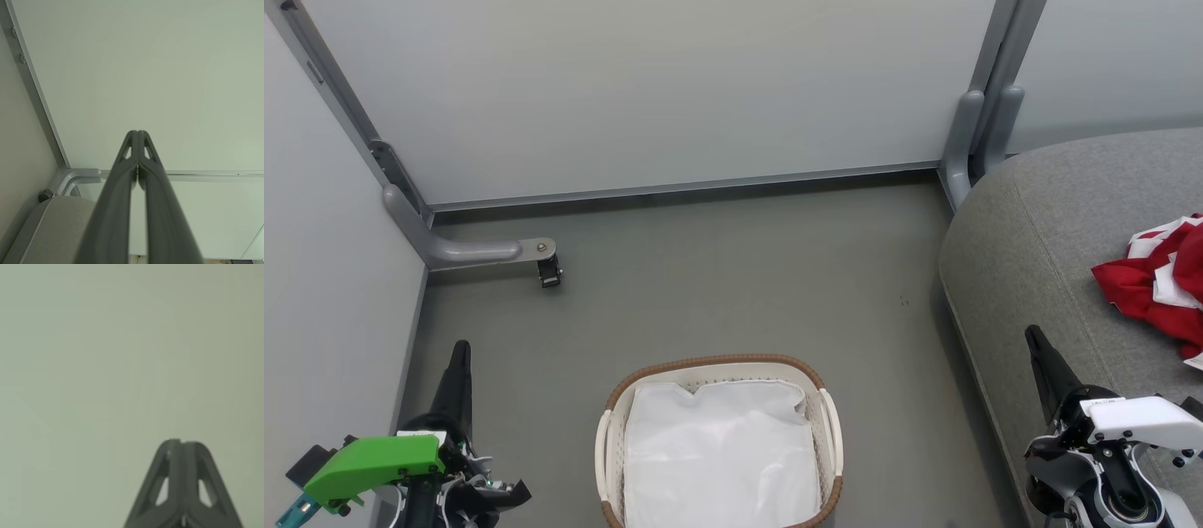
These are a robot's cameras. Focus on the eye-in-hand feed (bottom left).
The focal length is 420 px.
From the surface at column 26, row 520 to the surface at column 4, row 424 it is 24.1 centimeters.
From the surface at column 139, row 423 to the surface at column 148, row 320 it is 20.1 centimeters.
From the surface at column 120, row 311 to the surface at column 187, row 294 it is 11.1 centimeters.
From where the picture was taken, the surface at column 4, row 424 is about 77.4 centimeters away.
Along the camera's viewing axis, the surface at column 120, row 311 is 68.8 centimeters out.
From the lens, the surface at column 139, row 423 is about 78.9 centimeters away.
